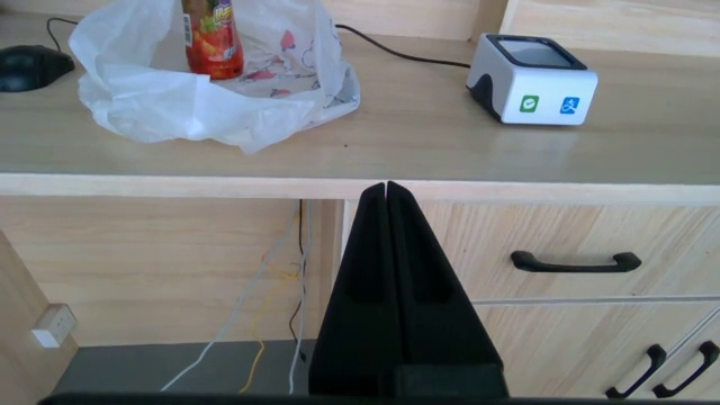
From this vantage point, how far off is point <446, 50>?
Somewhere near 58.5 cm.
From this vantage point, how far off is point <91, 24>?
Somewhere near 30.7 cm.
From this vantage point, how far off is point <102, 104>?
Somewhere near 29.5 cm.
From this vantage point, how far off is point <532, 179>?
Somewhere near 28.8 cm.
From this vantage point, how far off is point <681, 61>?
Somewhere near 63.4 cm.
